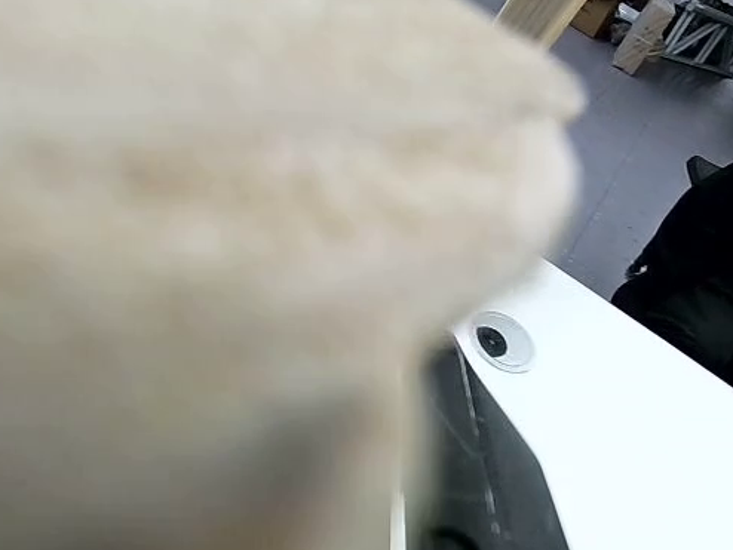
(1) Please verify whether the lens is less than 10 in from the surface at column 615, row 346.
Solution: nope
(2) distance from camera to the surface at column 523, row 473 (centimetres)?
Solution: Approximately 6.4 cm.
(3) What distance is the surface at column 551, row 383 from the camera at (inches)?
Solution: Depth: 13.3 in.
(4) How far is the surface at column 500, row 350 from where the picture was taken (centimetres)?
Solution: Maybe 34.8 cm.
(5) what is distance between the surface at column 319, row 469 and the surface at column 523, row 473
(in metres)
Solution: About 0.035 m, straight-line.
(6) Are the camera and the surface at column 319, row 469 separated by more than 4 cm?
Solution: yep
